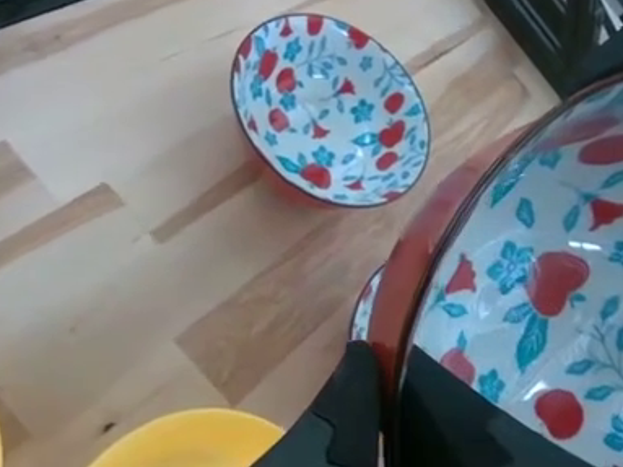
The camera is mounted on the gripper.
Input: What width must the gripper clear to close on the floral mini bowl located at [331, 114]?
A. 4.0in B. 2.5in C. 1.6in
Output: A
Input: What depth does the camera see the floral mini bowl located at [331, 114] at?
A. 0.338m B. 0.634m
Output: A
